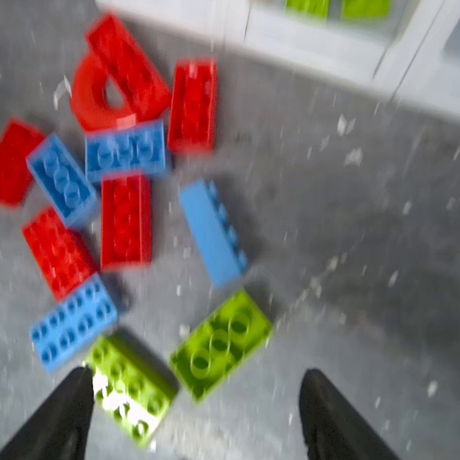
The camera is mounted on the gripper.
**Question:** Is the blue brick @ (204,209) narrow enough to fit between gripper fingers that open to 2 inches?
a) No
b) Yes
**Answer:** b

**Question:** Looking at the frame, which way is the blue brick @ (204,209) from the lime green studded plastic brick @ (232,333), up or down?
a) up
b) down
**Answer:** a

